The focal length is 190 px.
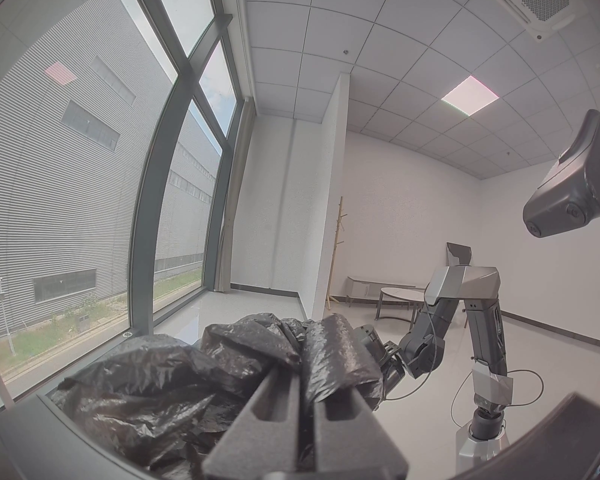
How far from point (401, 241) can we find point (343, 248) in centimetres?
103.4

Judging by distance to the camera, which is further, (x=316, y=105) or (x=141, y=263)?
(x=316, y=105)

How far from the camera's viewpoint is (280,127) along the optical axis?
2.913 meters

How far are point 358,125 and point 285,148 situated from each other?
4.120 ft

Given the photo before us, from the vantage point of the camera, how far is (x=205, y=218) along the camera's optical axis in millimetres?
2409

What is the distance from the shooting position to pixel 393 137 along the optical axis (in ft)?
9.387

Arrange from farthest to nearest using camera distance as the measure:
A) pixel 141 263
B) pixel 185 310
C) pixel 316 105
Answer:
pixel 316 105, pixel 185 310, pixel 141 263

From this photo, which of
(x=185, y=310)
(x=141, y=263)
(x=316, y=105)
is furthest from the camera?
(x=316, y=105)

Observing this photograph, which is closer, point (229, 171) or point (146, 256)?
point (146, 256)

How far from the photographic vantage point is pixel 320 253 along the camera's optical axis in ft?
6.015

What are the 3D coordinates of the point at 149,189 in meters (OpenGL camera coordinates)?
(-1.027, 0.348, -1.098)

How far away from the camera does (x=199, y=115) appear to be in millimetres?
1636

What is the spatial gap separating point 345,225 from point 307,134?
1.604 m

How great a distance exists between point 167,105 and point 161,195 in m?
0.711

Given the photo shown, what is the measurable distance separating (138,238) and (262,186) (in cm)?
204.2

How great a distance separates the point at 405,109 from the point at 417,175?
1274mm

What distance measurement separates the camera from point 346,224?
2936 millimetres

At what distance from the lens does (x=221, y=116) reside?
219.8 cm

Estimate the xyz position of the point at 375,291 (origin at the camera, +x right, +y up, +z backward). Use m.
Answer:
(1.139, -0.778, -2.771)

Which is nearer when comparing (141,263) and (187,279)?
(141,263)

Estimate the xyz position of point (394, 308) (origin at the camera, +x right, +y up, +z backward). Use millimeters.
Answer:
(1457, -1049, -2706)

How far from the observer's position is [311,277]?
207.5 cm

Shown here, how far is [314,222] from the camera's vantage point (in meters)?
2.383
